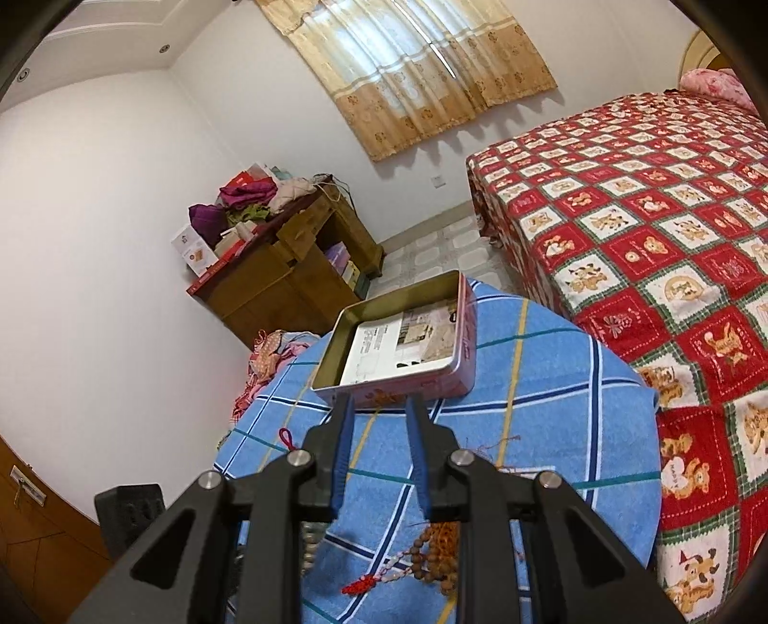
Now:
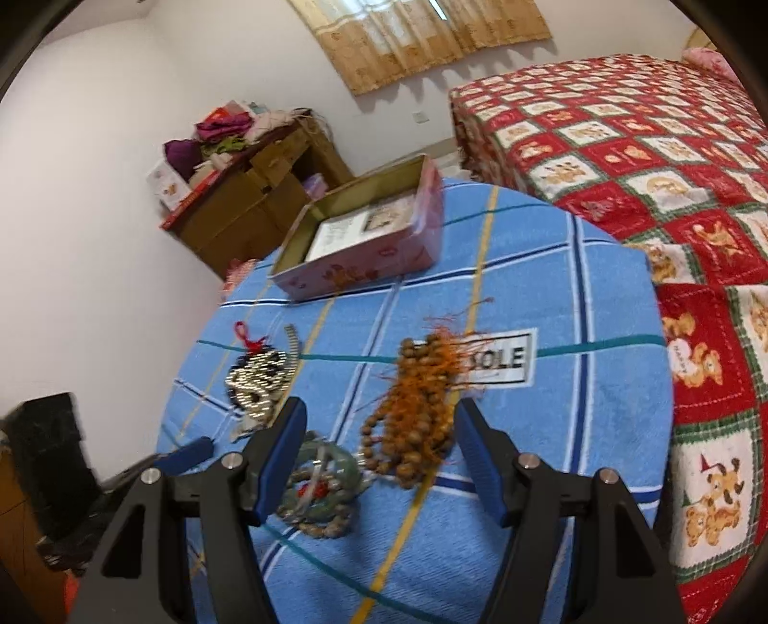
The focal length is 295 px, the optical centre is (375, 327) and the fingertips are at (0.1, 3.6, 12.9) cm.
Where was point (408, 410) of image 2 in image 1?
[450, 537]
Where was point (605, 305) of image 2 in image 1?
[613, 448]
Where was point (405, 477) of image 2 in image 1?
[446, 589]
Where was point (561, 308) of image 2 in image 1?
[577, 449]
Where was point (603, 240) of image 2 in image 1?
[620, 379]
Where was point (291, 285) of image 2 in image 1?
[332, 399]
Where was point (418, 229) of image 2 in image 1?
[456, 365]
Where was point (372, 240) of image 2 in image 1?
[414, 374]
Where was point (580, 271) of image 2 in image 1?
[596, 416]
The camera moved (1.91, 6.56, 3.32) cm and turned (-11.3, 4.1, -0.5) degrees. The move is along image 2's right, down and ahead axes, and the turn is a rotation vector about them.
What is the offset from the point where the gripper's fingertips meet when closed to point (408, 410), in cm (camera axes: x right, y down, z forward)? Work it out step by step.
Same point in image 1: (450, 537)
Lens distortion: too large to triangulate
Depth ≈ 15.4 cm
Right of the camera = (x - centre x) * depth / focal length = (408 - 375) * 15.4 / 295 = 1.7 cm
Down from the camera = (y - centre y) * depth / focal length = (410 - 327) * 15.4 / 295 = 4.3 cm
Offset = (right, down, depth) - fingertips = (1.7, 4.3, 15.4) - (0.1, 3.6, 12.9) = (1.6, 0.7, 2.5) cm
Between the fingers? no
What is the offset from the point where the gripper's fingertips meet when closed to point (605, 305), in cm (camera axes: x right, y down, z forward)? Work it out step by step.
Same point in image 1: (613, 448)
Lens distortion: too large to triangulate
Depth ≈ 12.9 cm
Right of the camera ≈ 13.1 cm
Down from the camera ≈ -1.3 cm
Offset = (right, down, depth) - fingertips = (13.1, -1.3, 12.9) - (0.1, 3.6, 12.9) = (13.0, -4.9, 0.0) cm
Between the fingers? no
